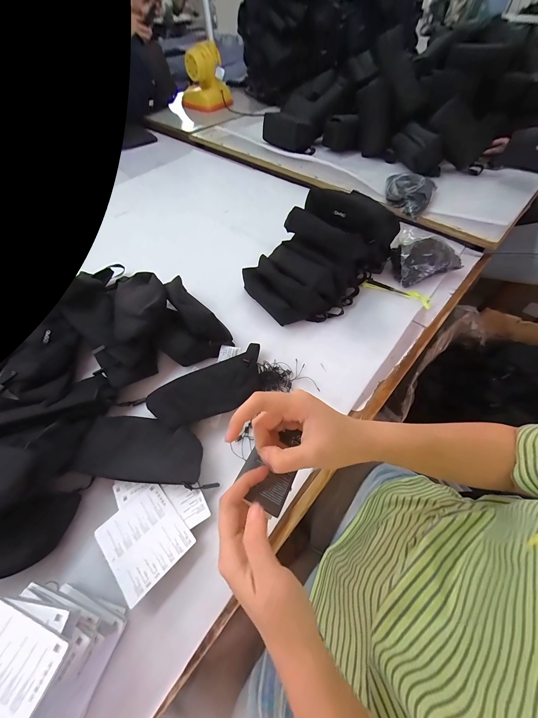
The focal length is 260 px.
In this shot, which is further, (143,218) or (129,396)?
(143,218)

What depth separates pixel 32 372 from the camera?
440mm

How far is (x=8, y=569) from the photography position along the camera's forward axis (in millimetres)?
323

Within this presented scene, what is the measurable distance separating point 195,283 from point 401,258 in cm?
58.8

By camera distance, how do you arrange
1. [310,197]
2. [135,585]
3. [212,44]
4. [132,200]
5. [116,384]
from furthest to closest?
[212,44]
[132,200]
[310,197]
[116,384]
[135,585]

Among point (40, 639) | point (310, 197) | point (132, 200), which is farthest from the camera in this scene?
point (132, 200)

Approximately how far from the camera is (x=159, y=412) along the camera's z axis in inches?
16.59

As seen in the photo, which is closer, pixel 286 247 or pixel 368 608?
pixel 368 608

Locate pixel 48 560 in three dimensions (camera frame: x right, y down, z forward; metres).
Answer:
(-0.283, 0.259, 0.337)

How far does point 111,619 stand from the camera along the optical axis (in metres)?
0.300

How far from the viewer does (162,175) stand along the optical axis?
1024mm

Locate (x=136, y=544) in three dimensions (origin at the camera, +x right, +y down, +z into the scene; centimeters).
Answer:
(-16.7, 23.4, 33.1)

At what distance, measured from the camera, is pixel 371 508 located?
0.393 m

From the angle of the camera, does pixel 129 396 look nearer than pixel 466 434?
No

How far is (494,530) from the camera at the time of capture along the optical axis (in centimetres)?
26.2

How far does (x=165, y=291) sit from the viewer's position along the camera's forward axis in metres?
0.521

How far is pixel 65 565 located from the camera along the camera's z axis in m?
0.336

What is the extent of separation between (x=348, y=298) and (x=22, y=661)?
0.647 m

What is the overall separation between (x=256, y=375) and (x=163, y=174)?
1.003 metres

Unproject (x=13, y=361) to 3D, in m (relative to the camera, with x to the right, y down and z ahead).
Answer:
(-0.440, 0.004, 0.452)

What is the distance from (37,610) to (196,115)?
1750mm

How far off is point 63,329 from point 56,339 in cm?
2.1

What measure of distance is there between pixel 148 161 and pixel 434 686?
1456 millimetres
